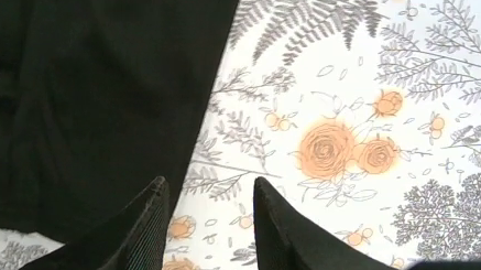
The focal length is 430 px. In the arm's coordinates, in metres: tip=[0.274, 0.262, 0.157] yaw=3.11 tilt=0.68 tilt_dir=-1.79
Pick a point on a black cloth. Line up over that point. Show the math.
Black cloth: pixel (48, 2)
Spot straight below the gripper: (181, 118)
Gap right in the image ≈ -0.076 m
Gap up in the image ≈ 0.071 m
Image right, in the arm's axes = (cos(yaw), sin(yaw)) = (cos(3.11), sin(3.11)) = (-1.000, 0.032)
Image up, in the arm's axes = (-sin(yaw), cos(yaw)) = (-0.032, -1.000)
Move = gap right × image right + gap up × image up = -0.076 × (-1.000, 0.032) + 0.071 × (-0.032, -1.000) = (0.074, -0.073) m
New position = tip + move = (0.274, 0.262) + (0.074, -0.073) = (0.348, 0.189) m
Distance to move = √(0.074² + (-0.073)²) = 0.104 m
Lined up already (within 0.02 m)? 0.104 ≥ 0.02, so no
